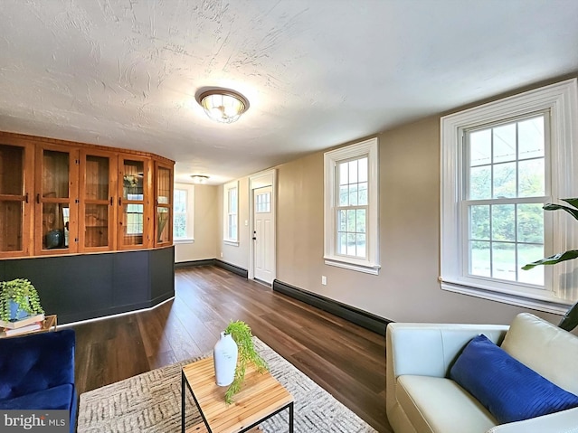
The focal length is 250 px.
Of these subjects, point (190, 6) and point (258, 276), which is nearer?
point (190, 6)

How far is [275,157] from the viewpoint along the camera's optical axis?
4145 millimetres

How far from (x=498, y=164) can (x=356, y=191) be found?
4.90ft

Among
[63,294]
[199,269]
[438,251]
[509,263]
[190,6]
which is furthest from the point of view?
[199,269]

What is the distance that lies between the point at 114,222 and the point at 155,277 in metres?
1.00

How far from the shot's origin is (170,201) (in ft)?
14.2

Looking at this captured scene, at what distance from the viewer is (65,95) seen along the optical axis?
6.70 ft

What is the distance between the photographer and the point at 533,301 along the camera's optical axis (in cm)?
191

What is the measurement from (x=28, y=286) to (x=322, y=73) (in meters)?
2.84

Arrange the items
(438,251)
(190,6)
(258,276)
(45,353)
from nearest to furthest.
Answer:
(190,6)
(45,353)
(438,251)
(258,276)

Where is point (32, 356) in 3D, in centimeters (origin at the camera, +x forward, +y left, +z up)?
(141, 144, -78)

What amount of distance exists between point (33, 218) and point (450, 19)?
4.41m

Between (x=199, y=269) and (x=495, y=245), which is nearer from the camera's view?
(x=495, y=245)

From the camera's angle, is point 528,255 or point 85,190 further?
point 85,190

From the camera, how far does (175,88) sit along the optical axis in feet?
6.40

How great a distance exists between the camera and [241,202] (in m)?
5.99

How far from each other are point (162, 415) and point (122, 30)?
7.72 feet

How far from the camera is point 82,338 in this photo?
2.79m

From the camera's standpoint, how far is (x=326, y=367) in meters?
2.25

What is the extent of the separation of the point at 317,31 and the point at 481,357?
1961 mm

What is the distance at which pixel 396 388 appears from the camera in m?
1.48

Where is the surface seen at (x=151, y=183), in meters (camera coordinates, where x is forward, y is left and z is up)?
(3.88, 2.11, 0.50)

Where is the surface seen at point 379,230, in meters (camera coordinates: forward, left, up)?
(2.99, -1.07, -0.17)
